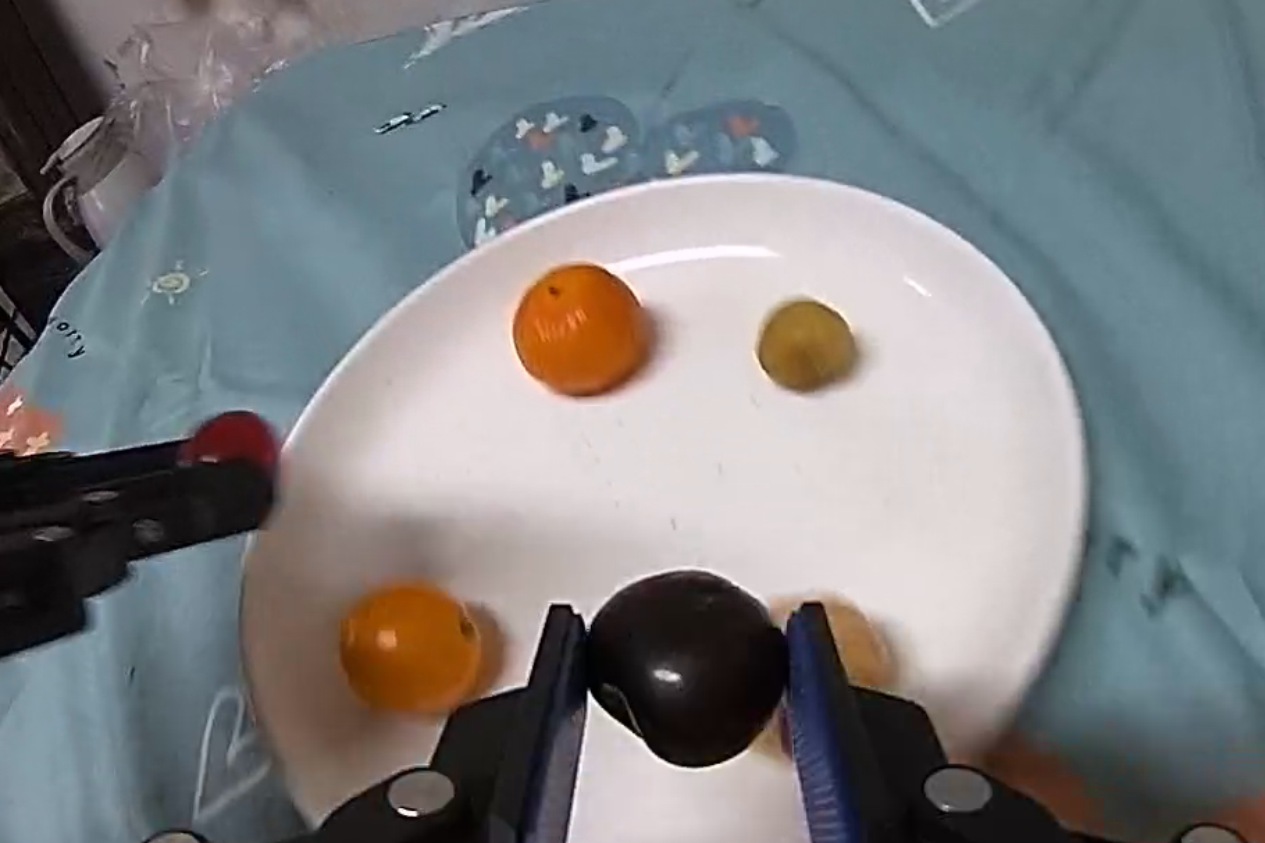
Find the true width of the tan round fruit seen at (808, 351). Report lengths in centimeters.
approx. 3.0 centimeters
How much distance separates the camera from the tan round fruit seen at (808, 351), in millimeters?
approx. 257 millimeters
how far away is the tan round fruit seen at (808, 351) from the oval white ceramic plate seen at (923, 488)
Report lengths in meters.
approx. 0.055 meters
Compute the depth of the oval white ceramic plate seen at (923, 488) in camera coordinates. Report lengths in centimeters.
approx. 23.2 centimeters
